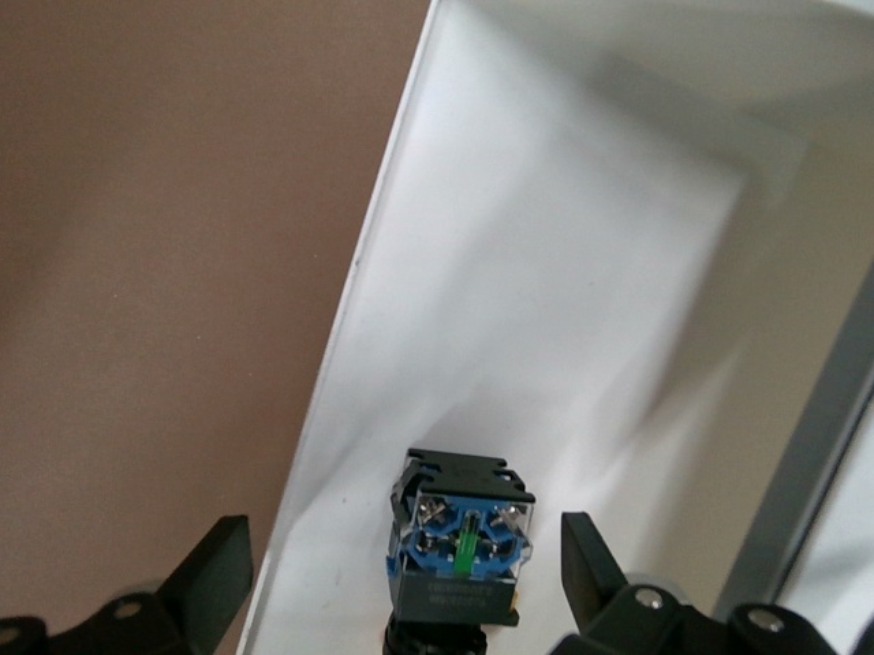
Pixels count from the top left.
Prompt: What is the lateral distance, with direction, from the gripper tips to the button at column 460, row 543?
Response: 16 millimeters right

